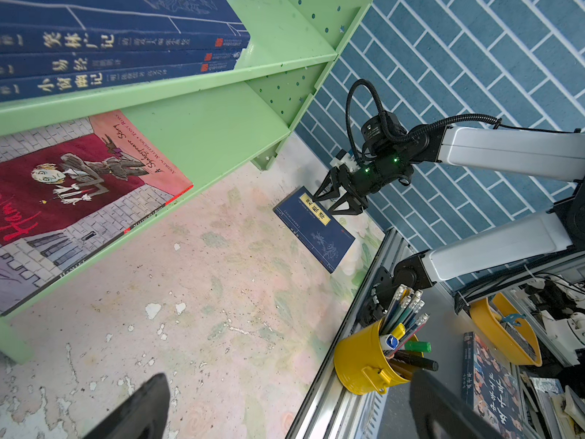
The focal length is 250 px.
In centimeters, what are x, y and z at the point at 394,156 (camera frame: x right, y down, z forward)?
(18.9, -10.5, 47.2)

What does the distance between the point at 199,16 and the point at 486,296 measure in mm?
921

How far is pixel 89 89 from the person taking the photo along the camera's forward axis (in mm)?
119

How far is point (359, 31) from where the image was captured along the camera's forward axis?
68.4 cm

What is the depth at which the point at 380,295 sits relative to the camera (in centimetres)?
55.1

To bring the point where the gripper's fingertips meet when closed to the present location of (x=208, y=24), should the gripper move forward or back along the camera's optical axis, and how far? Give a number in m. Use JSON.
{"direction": "forward", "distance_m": 0.070}

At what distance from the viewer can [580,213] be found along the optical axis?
0.997ft

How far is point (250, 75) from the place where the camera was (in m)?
0.234

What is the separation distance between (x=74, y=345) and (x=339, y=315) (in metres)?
0.420

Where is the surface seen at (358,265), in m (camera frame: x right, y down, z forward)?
(0.167, 0.114, 0.620)

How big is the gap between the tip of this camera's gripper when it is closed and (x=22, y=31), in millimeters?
147

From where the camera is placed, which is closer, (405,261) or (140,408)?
(140,408)

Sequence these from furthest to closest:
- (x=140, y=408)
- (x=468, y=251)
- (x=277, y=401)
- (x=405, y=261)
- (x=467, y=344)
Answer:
(x=467, y=344) → (x=405, y=261) → (x=468, y=251) → (x=277, y=401) → (x=140, y=408)

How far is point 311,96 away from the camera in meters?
0.485

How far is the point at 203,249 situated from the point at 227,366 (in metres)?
0.177

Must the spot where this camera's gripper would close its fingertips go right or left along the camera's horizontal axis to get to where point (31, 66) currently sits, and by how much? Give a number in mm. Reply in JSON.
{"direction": "left", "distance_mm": 95}

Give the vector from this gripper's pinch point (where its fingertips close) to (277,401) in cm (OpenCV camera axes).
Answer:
(-2.0, 19.5, 25.6)

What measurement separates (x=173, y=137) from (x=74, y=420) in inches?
12.52

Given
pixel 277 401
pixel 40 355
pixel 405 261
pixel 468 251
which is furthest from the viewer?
pixel 405 261

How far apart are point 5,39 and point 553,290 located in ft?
4.781

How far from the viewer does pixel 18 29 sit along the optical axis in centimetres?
8.6

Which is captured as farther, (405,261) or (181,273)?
(405,261)

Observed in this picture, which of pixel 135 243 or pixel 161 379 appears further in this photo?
pixel 135 243

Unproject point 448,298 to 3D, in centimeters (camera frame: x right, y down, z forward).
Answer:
(49.3, 23.7, 76.8)

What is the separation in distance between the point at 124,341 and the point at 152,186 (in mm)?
182

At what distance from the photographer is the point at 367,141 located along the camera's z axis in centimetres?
50.6

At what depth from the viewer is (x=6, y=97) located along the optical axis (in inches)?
3.74
